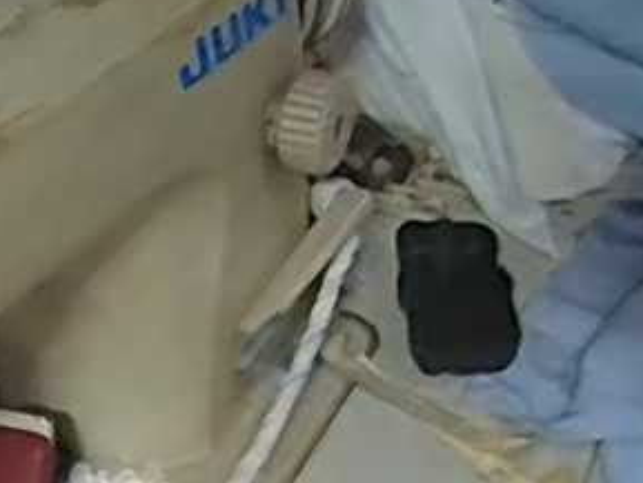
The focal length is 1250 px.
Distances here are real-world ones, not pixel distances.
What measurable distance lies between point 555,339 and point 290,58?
0.204 m

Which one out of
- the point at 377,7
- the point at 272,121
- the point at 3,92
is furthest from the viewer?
the point at 377,7

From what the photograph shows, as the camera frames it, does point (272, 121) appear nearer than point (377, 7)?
Yes

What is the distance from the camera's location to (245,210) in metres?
0.533

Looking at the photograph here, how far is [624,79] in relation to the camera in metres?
0.777

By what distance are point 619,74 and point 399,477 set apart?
342mm

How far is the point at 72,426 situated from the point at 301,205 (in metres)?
0.147

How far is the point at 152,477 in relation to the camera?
0.538 meters

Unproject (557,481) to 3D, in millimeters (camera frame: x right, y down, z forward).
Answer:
(101, 103, 540)

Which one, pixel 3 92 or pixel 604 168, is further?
pixel 604 168

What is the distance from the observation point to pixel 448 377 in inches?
23.21

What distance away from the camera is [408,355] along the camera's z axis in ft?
1.941

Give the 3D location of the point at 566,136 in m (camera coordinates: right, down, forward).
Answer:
(0.142, -0.061, 0.749)

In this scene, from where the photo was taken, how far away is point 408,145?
0.751m

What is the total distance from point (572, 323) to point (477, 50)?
0.583ft

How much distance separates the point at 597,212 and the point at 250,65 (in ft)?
0.912

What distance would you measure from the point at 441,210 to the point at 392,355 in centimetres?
15.1

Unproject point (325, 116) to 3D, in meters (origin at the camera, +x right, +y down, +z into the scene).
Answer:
(0.001, -0.051, 0.514)

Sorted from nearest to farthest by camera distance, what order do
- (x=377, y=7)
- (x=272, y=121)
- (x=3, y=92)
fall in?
(x=3, y=92), (x=272, y=121), (x=377, y=7)

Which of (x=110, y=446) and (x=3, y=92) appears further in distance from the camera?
(x=110, y=446)

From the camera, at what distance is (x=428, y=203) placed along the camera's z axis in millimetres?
731

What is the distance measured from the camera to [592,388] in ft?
1.875

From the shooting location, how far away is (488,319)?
0.596m
